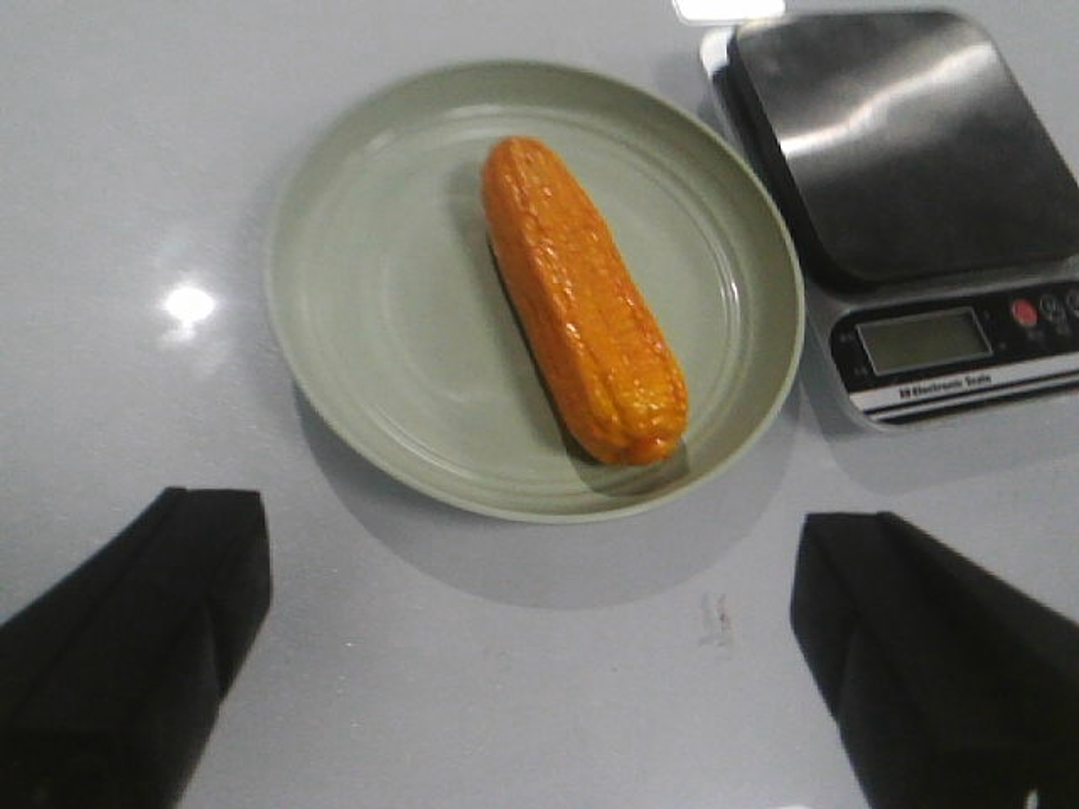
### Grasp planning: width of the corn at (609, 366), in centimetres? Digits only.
4.1

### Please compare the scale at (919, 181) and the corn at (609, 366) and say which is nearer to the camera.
corn

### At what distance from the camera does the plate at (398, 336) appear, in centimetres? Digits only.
29.7

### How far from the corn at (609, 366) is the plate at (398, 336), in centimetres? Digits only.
8.1

